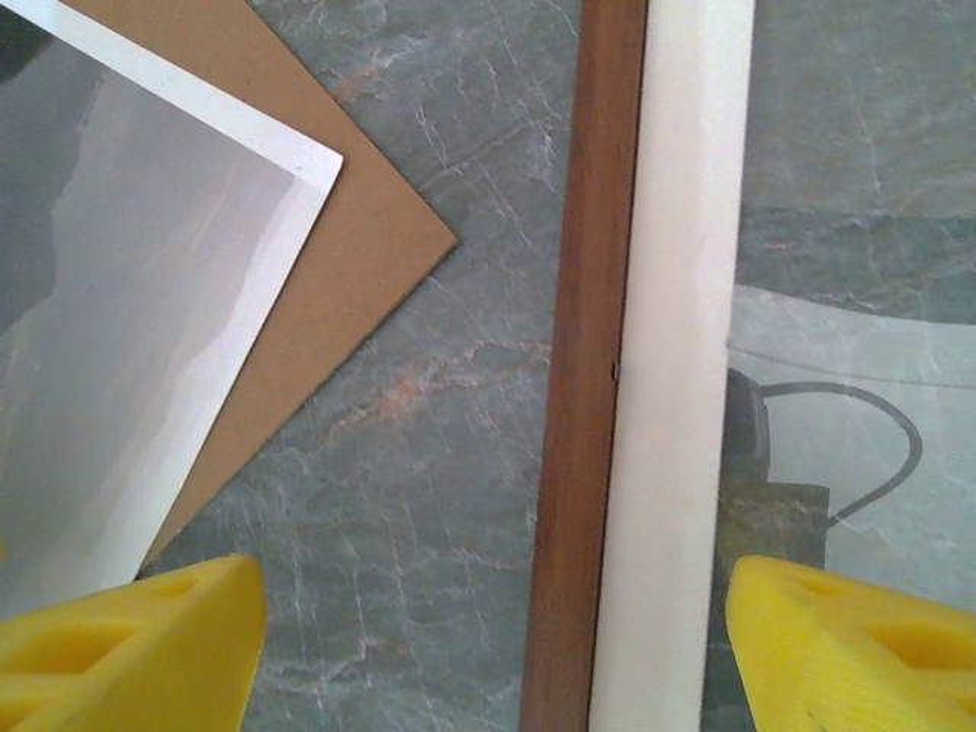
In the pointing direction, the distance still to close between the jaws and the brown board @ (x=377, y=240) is 10.8 centimetres.
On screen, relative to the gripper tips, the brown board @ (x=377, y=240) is higher.
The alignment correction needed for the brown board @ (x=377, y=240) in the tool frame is 3.5 centimetres to the left and 2.7 centimetres up.
